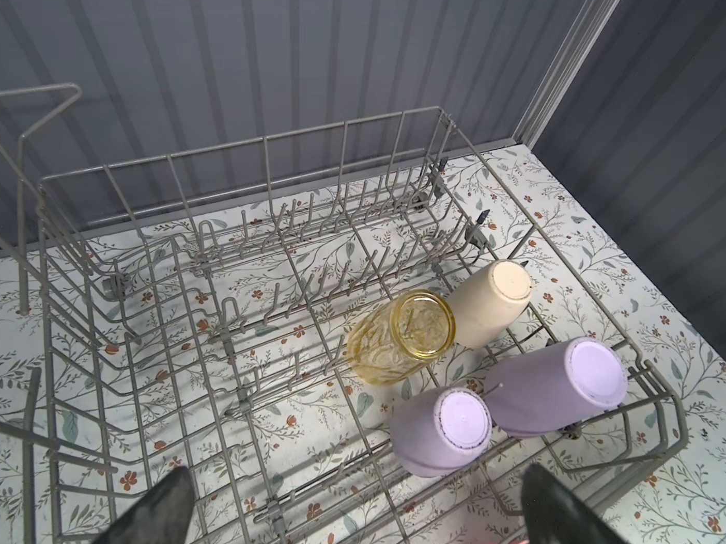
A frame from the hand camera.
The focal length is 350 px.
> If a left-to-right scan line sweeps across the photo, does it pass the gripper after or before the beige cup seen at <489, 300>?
before
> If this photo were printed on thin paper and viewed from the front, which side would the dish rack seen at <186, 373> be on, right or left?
left
